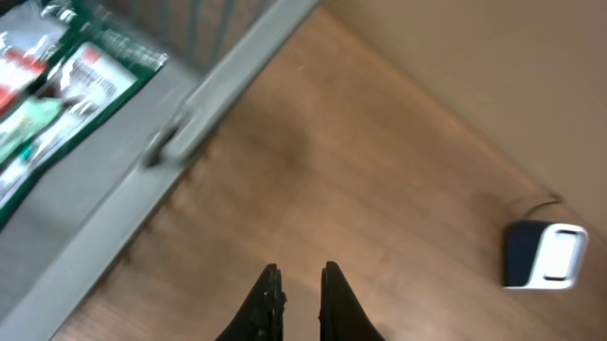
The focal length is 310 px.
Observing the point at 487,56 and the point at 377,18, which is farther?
the point at 377,18

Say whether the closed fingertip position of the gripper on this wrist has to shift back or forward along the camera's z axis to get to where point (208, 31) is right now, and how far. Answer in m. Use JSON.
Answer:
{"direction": "forward", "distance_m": 0.237}

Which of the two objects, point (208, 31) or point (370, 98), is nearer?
point (208, 31)

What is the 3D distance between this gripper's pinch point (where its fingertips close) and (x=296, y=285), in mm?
332

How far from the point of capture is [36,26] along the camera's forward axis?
312 millimetres

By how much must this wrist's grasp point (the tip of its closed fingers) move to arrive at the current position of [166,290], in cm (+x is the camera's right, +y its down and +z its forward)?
(-15.9, 10.5, 25.9)

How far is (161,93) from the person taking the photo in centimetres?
35.4

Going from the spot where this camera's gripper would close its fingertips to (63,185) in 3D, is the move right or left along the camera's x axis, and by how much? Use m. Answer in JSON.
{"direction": "left", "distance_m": 0.242}

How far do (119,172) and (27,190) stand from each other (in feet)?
0.252

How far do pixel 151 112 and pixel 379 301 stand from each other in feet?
1.289

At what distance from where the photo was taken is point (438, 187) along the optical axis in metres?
0.514

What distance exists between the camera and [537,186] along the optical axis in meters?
0.595

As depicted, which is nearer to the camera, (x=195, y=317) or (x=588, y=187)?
(x=195, y=317)

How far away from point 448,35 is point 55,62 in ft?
1.587

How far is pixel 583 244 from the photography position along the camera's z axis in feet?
2.005

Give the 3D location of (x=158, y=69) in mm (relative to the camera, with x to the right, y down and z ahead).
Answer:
(-168, -117, 354)

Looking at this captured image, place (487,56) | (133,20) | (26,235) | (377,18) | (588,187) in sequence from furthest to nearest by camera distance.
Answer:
(588,187)
(377,18)
(487,56)
(133,20)
(26,235)

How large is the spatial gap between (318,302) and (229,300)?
0.117m

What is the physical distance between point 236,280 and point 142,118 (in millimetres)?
221

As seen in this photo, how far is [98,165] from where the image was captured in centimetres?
32.2

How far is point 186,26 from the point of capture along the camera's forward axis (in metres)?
0.334

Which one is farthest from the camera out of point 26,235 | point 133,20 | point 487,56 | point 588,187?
point 588,187

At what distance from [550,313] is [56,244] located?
759 millimetres

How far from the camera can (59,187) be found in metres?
0.305

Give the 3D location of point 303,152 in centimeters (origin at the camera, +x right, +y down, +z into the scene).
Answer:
(-0.2, -2.6, 44.1)

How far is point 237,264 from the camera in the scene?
385 mm

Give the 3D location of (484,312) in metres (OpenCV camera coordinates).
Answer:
(0.297, 0.233, 0.503)
